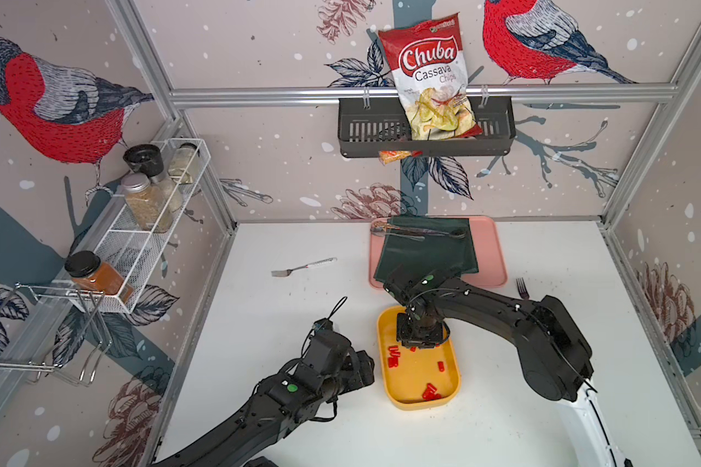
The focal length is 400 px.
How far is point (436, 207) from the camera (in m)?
1.256
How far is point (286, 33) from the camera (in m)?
0.872
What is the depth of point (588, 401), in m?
0.597
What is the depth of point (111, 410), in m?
0.781
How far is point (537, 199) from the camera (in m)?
1.241
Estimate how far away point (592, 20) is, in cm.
85.6
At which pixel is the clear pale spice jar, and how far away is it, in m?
(181, 159), 0.871 m
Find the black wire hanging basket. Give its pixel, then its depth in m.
(365, 131), 1.081 m
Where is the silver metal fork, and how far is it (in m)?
(286, 272), 1.103 m
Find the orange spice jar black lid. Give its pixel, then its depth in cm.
(86, 269), 59.6 cm
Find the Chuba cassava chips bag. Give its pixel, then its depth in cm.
(427, 59), 83.0 cm
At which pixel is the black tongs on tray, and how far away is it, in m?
(379, 226), 1.213 m
